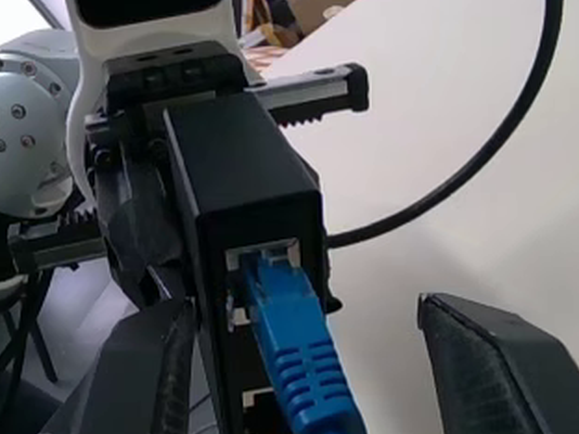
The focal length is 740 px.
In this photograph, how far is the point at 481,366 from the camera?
0.080 meters

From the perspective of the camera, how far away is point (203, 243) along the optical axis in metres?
0.119

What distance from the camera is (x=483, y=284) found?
0.974 feet

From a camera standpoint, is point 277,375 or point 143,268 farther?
point 143,268

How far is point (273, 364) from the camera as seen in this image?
10.3 centimetres

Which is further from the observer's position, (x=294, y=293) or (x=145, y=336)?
(x=294, y=293)

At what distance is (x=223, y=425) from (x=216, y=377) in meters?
0.011

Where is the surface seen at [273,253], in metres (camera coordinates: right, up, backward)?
(-0.003, -0.006, -0.120)

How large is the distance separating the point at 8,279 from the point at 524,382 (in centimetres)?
28.1

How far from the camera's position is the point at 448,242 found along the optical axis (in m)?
0.327

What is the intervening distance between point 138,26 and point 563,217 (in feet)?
0.645

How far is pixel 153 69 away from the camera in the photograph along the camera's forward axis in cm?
17.9

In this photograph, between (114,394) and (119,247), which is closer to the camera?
(114,394)

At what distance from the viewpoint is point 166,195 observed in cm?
15.4

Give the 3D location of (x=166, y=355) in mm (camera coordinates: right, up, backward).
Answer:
(-13, -15, -77)

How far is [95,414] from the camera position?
2.63 inches

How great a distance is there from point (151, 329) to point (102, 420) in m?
0.017

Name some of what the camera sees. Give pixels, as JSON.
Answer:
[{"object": "blue Ethernet cable", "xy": [318, 421]}]
